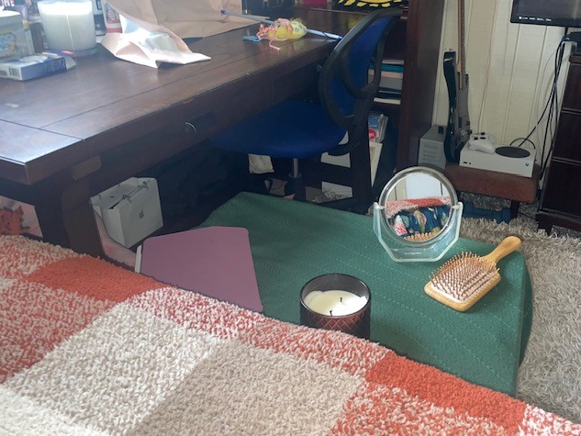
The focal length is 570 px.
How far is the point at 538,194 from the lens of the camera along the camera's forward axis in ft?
7.80

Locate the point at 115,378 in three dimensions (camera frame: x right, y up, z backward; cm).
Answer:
(-16, -15, -54)

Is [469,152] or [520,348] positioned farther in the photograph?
[469,152]

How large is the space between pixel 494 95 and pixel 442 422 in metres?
2.15

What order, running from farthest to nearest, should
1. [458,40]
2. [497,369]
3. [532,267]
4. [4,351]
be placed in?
[458,40] → [532,267] → [497,369] → [4,351]

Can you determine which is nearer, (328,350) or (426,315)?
(328,350)

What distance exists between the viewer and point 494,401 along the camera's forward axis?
521mm

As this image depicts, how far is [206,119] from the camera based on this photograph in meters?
1.25

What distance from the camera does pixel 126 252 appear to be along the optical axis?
1.50m

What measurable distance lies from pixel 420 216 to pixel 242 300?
0.44m

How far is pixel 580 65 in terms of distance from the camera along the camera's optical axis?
183cm

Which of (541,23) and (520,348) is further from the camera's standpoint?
(541,23)

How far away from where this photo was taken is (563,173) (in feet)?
6.57

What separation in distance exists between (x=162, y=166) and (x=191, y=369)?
1.58 m

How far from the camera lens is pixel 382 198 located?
1276 millimetres

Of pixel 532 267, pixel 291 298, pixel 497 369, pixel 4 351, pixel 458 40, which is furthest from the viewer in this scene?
pixel 458 40

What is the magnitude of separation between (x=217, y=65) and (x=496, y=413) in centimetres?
106

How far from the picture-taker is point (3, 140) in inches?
34.5

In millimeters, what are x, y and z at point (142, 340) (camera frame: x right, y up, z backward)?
(-151, -125, -586)

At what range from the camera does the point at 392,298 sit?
1.12 metres

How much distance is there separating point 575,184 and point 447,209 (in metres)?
0.99

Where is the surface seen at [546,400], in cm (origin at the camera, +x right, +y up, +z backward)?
(63, -45, -140)

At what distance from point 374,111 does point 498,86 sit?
53cm
